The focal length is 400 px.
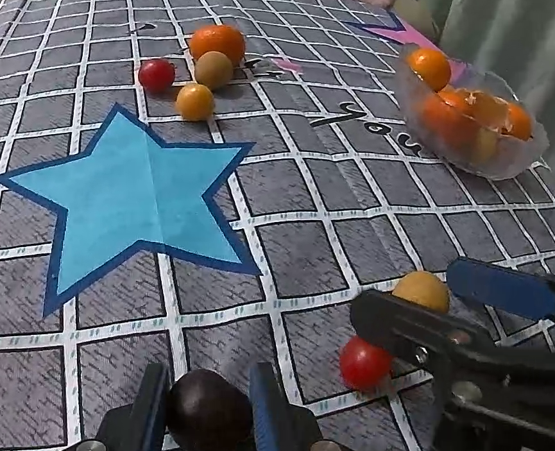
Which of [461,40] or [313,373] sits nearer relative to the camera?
[313,373]

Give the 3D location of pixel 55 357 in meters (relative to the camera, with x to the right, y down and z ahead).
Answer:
(-0.077, 0.045, 0.117)

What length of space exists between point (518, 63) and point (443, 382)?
0.824m

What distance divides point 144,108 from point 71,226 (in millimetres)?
98

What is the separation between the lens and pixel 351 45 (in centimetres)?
37.1

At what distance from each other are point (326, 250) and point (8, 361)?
0.460ft

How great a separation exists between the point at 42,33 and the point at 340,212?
30.6 centimetres

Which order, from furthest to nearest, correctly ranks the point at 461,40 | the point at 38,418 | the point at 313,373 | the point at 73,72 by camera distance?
the point at 461,40, the point at 73,72, the point at 313,373, the point at 38,418

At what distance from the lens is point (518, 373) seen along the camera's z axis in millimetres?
86

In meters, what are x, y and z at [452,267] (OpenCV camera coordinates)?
(0.087, 0.018, 0.182)

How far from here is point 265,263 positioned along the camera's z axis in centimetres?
16.5

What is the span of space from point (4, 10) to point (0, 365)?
16.34 inches

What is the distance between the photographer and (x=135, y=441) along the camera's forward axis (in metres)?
0.073

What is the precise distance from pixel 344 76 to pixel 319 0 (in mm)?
223

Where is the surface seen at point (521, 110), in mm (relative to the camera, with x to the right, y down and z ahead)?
(190, -92, 253)

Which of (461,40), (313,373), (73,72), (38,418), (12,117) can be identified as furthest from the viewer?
(461,40)

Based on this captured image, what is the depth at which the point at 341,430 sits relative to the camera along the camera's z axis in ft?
0.412

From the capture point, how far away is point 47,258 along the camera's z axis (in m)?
0.141

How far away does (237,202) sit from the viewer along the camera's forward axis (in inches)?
7.29

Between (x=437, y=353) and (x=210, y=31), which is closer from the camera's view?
(x=437, y=353)

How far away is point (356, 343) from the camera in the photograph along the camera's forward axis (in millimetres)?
136

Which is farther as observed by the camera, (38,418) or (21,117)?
(21,117)

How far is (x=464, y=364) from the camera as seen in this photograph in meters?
0.094
